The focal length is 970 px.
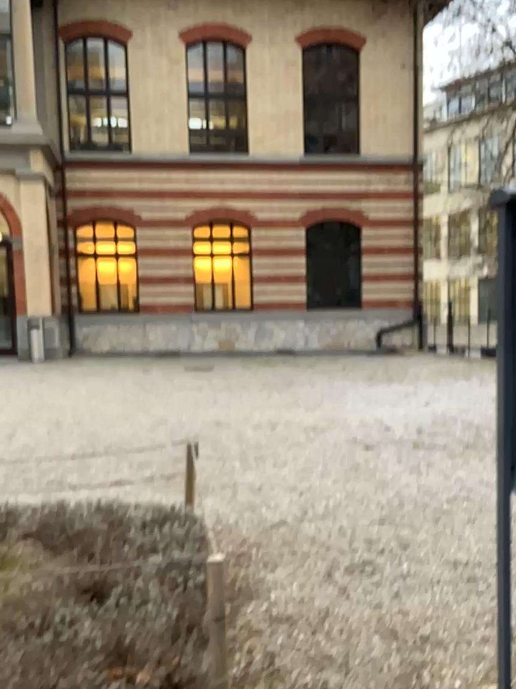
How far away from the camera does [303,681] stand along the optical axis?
3823mm

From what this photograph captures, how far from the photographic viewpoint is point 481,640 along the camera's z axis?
425 centimetres

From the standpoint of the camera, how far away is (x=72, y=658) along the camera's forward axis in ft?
12.6

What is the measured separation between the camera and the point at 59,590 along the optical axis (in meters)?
4.57

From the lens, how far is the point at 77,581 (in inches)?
183

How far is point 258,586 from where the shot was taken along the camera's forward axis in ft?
16.0

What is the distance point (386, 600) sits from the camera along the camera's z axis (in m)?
4.70
